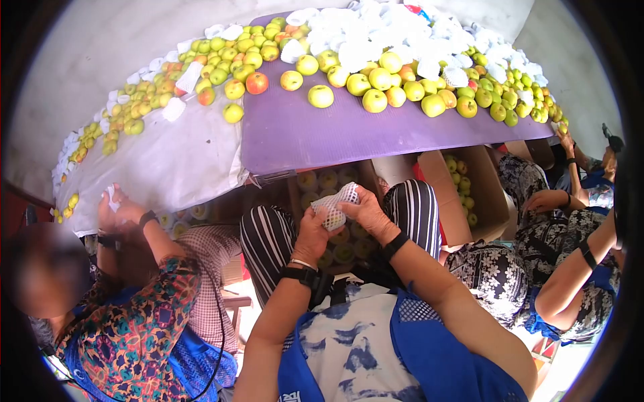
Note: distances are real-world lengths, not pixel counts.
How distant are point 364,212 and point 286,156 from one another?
215 millimetres

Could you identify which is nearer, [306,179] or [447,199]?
[447,199]

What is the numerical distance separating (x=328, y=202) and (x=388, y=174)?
562 millimetres

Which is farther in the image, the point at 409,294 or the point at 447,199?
the point at 447,199

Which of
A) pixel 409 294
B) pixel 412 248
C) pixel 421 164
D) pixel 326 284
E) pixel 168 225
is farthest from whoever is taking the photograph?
pixel 421 164

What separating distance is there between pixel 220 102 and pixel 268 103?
0.577 feet

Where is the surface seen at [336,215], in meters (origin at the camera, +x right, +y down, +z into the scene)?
(0.044, 0.034, 0.431)

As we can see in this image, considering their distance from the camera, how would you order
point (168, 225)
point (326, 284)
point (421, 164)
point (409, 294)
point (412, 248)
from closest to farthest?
1. point (409, 294)
2. point (412, 248)
3. point (326, 284)
4. point (168, 225)
5. point (421, 164)

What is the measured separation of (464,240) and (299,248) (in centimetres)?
59.3

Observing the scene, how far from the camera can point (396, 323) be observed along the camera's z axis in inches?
8.96

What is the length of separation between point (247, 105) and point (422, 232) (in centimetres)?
56.2

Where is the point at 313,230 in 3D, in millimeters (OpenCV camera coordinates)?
(-5, 63, 409)

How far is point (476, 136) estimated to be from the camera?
17.80 inches

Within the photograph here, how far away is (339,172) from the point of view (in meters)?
0.849

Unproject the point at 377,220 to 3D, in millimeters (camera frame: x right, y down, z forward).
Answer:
(120, 41, 387)

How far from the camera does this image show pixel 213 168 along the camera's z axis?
49.0 cm

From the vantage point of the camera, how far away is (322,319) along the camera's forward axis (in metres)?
0.296

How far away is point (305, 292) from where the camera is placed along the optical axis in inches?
14.10

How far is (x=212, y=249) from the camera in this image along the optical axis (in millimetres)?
435

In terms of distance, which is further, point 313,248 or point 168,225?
point 168,225

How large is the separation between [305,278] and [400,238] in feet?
0.652

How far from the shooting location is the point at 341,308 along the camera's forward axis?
1.041 feet

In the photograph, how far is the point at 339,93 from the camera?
1.722 ft
